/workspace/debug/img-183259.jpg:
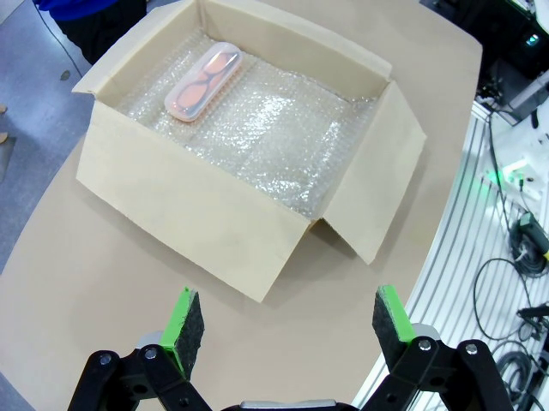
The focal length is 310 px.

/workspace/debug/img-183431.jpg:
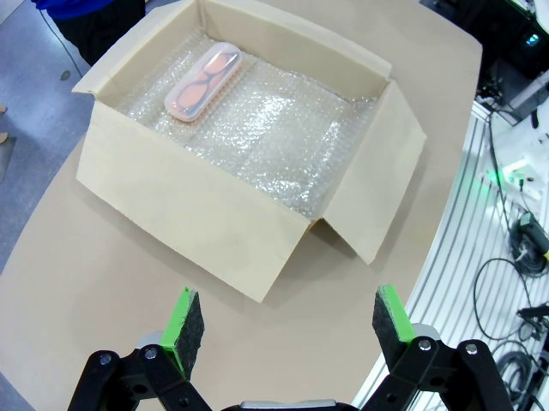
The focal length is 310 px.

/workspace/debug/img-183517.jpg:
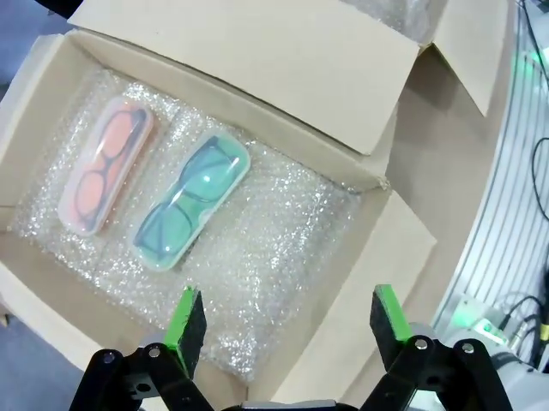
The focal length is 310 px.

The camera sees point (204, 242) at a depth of 334 mm.
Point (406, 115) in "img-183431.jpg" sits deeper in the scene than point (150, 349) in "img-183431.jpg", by 325 mm.
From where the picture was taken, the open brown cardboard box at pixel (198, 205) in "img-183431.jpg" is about 370 mm away.
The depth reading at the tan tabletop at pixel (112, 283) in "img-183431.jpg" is 402 mm.
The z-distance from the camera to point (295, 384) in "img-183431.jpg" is 386 mm.
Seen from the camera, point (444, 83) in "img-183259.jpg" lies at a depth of 548 mm.
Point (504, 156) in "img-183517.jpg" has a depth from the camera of 503 mm.
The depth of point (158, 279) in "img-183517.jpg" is 333 mm.
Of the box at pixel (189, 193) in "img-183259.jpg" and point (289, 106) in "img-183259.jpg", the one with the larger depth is point (289, 106) in "img-183259.jpg".
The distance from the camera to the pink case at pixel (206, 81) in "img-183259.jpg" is 466 mm.
